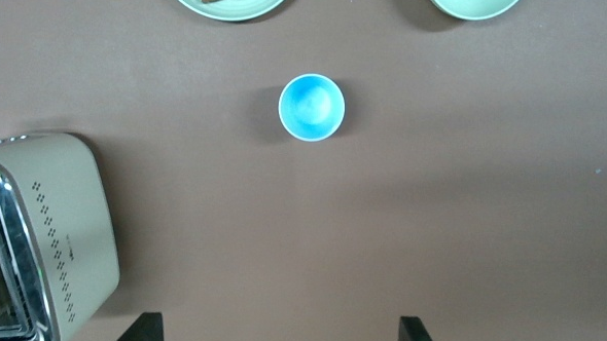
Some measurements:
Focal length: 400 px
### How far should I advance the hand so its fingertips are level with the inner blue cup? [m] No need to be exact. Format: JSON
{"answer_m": 0.38}

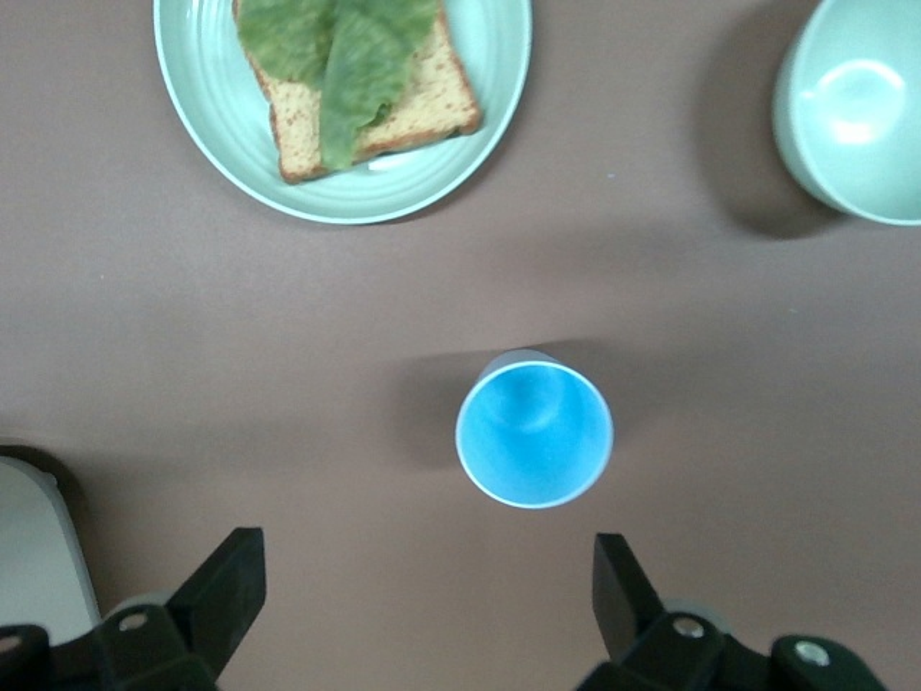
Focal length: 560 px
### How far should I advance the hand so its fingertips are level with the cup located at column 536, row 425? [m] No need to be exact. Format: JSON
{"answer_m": 0.20}

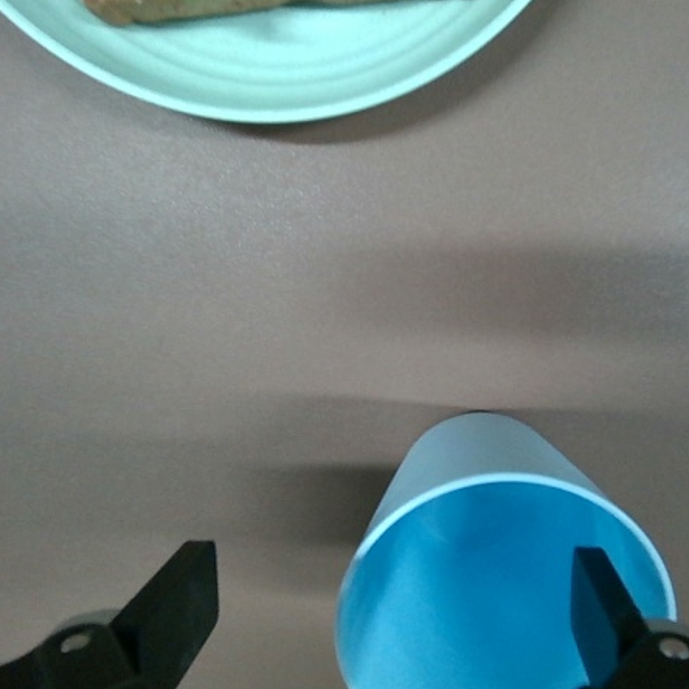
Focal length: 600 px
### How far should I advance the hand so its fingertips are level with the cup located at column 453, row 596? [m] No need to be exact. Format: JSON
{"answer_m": 0.03}

